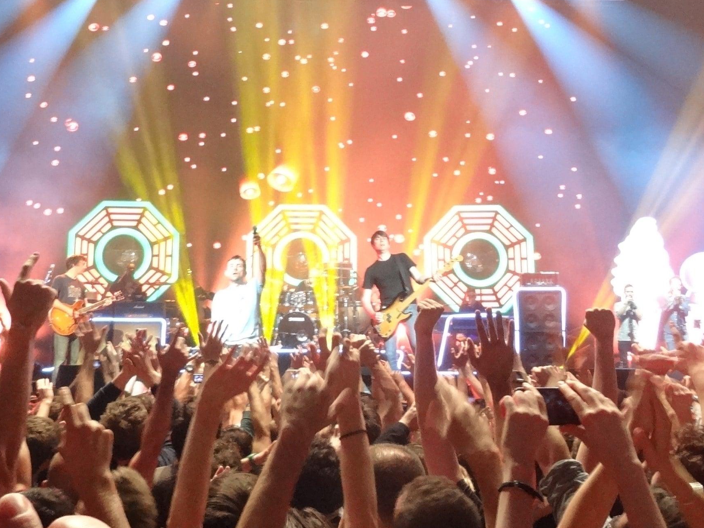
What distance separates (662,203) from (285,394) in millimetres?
11821

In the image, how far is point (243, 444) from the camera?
152 inches

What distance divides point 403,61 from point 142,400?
10.1 m

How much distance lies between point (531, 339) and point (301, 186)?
14.4 feet

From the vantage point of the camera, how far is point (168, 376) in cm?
262

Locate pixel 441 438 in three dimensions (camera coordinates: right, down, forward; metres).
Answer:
(0.29, 0.56, 2.81)

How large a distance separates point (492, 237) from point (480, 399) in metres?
8.11

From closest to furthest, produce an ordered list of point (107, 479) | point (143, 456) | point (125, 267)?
point (107, 479) < point (143, 456) < point (125, 267)

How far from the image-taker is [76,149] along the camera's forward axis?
42.0 ft

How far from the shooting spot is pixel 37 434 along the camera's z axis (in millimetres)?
3293

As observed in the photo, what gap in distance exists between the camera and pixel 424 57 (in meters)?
13.1

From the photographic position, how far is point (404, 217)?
13.0 metres

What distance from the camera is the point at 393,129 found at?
1307cm

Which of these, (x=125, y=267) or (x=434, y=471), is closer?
(x=434, y=471)

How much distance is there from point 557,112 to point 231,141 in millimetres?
4808

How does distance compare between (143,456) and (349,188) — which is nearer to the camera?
(143,456)

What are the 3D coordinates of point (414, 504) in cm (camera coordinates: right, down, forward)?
(15, 59, 215)

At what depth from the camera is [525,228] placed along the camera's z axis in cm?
1294

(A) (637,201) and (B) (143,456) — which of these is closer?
(B) (143,456)

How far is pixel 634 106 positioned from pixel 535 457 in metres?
11.8

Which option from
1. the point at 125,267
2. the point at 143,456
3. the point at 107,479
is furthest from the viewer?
the point at 125,267

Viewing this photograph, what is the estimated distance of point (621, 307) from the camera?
1141cm

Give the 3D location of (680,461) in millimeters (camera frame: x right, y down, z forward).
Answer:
(988, 596, 2640)
